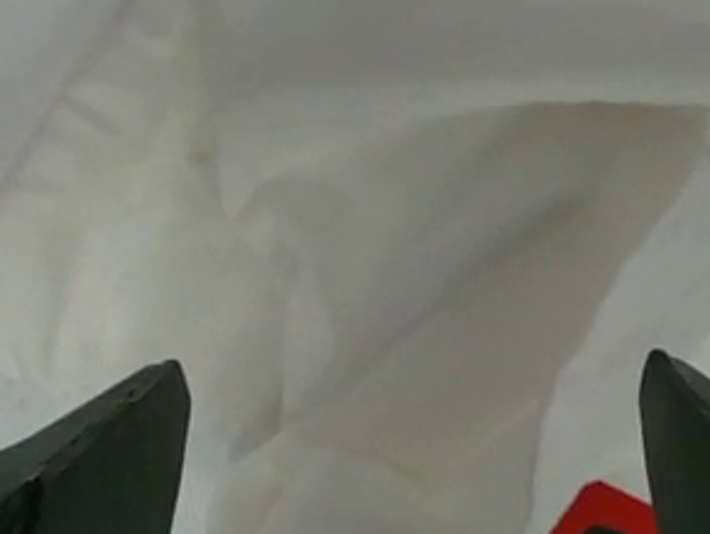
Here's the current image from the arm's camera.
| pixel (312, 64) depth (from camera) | 20.4 cm |
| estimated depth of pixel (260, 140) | 20.9 cm |
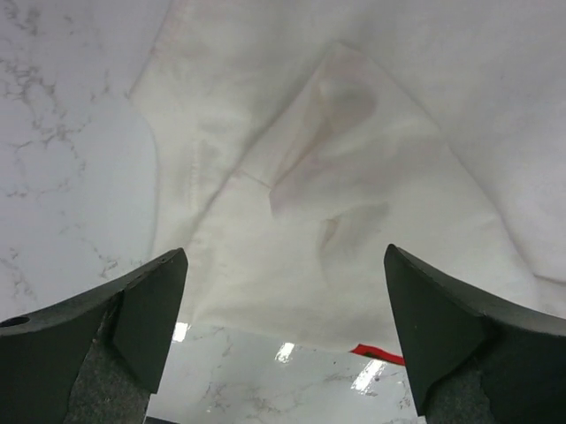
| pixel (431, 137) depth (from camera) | 19.8 cm |
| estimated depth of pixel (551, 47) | 17.1 cm |
